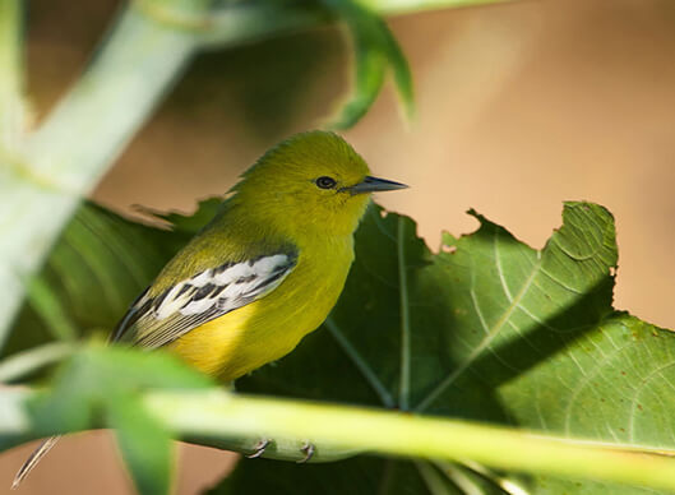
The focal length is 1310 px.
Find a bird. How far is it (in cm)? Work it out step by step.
Pixel: (258, 264)
Edge pixels: (17, 486), (357, 157)
Apparent size = √((357 − 17)² + (486 − 157)²) = 473 px
True size ≈ 11.5 cm
Distance from the camera = focal length × true size ÷ apparent size = 1310 × 11.5 ÷ 473 = 31.8 cm
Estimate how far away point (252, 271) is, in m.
0.32
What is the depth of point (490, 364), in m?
0.29
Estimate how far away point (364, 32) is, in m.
0.18
